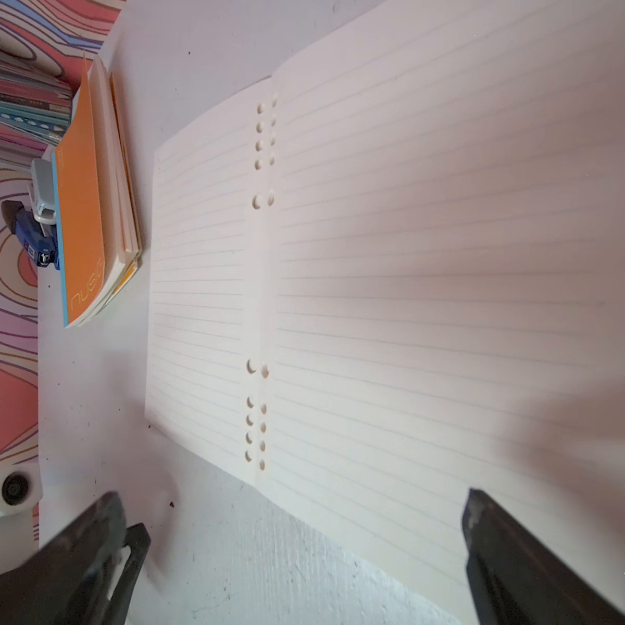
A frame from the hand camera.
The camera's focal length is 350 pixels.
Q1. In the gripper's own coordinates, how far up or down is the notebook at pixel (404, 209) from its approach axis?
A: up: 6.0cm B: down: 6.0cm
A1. A

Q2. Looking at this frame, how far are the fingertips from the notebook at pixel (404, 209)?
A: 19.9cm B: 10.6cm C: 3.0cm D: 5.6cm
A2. B

